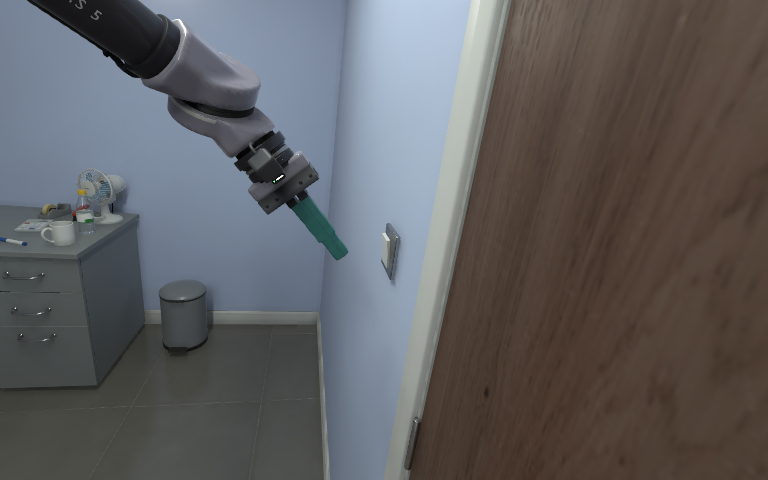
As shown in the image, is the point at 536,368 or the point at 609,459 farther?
the point at 536,368

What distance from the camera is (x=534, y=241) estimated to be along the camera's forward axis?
0.28 meters

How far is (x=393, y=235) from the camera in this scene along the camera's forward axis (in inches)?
25.47

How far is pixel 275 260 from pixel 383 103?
1762 millimetres

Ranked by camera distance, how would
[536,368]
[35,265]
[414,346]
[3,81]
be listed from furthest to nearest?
[3,81] → [35,265] → [414,346] → [536,368]

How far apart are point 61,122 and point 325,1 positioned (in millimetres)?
1544

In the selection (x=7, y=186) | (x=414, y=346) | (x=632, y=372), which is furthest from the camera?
(x=7, y=186)

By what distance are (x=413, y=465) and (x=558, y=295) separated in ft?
1.29

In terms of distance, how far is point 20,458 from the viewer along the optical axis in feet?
4.71

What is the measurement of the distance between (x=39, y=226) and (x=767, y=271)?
7.904ft

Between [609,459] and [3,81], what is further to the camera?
[3,81]

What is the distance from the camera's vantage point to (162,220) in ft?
7.08

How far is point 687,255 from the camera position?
16.8cm

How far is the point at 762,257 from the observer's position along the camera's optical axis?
0.14 m

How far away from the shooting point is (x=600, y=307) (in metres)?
0.21

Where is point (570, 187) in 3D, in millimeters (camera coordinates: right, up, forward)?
(127, 36, 243)

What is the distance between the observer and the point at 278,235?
233.2 cm

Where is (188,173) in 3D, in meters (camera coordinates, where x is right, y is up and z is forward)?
(-1.148, 0.390, 2.098)

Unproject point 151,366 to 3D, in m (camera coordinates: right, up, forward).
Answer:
(-1.301, -0.708, 1.999)

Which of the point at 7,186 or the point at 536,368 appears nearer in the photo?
the point at 536,368

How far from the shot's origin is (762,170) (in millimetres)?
142

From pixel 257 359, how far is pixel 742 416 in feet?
7.59

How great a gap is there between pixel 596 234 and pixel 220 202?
2.28 m
